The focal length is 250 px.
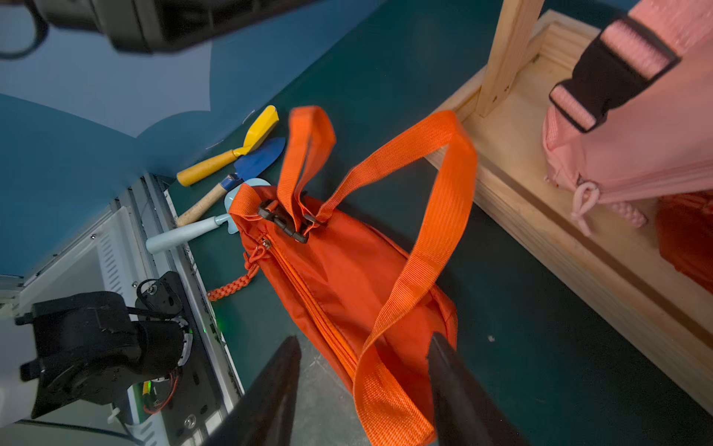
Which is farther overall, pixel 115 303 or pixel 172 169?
pixel 172 169

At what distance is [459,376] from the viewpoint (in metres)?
0.074

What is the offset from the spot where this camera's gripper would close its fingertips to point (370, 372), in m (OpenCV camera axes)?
(0.007, 0.070, 0.108)

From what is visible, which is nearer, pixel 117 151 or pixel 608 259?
pixel 608 259

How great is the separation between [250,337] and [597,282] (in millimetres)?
389

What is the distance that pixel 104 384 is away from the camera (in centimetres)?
24.9

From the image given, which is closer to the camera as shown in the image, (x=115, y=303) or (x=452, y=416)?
(x=452, y=416)

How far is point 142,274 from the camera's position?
40.7 cm

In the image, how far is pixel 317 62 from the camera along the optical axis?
1.614ft

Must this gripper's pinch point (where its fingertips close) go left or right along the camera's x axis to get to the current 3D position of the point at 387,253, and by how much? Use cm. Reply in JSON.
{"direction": "right", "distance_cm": 3.1}

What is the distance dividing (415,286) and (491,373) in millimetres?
143

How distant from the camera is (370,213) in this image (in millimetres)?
350

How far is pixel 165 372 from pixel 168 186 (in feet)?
1.069

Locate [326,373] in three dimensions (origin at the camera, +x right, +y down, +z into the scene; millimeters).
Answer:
(-34, 175, 292)

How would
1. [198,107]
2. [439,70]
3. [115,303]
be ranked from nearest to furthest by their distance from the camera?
[115,303], [439,70], [198,107]

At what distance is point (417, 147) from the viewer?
284 millimetres

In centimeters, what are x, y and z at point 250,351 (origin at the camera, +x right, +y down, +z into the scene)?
(-13.7, 16.8, 32.3)

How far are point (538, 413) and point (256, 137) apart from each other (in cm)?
50.0

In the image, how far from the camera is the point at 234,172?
1.450 ft

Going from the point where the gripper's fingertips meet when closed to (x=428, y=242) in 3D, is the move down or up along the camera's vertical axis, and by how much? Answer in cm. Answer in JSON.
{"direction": "up", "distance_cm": 2.7}

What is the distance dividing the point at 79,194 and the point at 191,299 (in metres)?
0.305

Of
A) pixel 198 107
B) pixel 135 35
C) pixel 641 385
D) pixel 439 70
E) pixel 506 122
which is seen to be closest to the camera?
pixel 135 35

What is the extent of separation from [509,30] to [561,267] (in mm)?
228

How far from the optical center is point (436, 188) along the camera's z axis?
231 mm

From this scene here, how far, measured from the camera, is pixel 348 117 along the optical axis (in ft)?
1.376

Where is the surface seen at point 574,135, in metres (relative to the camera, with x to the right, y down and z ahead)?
(0.194, -0.063, 0.221)

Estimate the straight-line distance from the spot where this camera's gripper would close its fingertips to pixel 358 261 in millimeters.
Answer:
186
